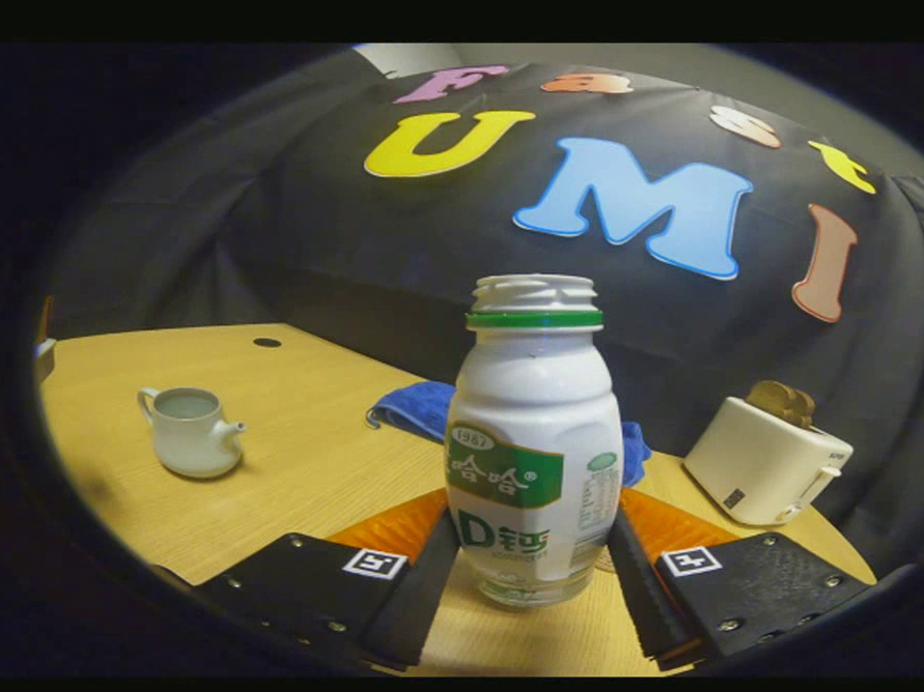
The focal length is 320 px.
Give me the width of the bottle at pixel column 535, row 460, please. Measure in centimeters. 5.4
How far does the camera sit from the bottle at pixel column 535, row 460? Measure in centimeters. 8.2
